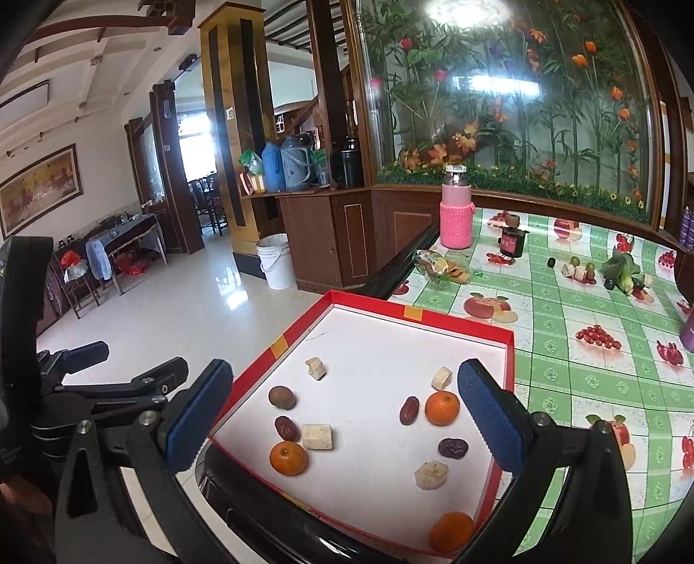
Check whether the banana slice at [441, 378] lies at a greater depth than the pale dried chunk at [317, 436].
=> Yep
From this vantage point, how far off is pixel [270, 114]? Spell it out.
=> One hundred eighty-four centimetres
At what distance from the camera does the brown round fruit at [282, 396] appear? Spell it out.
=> Twenty-four centimetres
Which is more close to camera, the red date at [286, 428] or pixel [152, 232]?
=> The red date at [286, 428]
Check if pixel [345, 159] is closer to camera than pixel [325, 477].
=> Nope
